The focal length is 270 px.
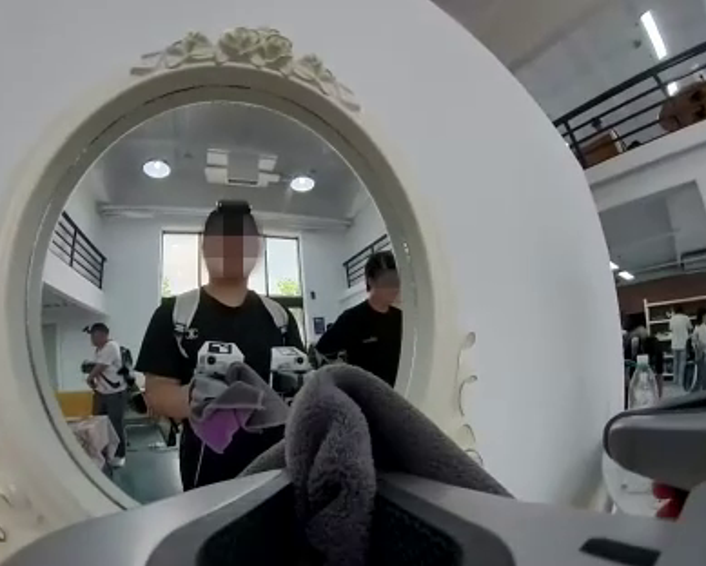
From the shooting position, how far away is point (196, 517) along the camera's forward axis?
0.162 feet

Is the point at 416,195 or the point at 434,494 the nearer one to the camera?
the point at 434,494

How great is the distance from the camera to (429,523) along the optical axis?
0.183 ft

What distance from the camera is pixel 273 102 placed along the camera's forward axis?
1.200ft

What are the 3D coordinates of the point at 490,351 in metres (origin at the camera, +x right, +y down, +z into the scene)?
(0.215, 0.098, 0.396)

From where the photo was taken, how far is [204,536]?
4.5 centimetres

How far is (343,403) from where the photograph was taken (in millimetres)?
92

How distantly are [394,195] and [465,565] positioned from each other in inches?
15.43

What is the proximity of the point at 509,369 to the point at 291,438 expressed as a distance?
447 millimetres

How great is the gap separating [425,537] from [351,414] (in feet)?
0.154

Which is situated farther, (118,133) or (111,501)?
(118,133)

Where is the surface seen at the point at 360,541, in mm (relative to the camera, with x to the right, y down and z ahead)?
(5, 87, 68)

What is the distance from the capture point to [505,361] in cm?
41.5

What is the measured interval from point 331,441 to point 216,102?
436 mm

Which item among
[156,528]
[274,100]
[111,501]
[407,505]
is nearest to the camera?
[156,528]

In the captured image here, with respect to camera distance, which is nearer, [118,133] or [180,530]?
[180,530]

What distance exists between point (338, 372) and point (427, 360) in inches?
9.86

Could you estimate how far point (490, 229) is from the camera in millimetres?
471

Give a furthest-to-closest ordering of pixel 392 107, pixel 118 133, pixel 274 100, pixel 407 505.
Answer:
pixel 392 107 > pixel 274 100 > pixel 118 133 > pixel 407 505

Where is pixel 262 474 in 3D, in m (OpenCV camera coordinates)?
(-0.033, 0.069, 0.081)

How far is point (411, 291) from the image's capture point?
379 mm

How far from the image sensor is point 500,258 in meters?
0.465
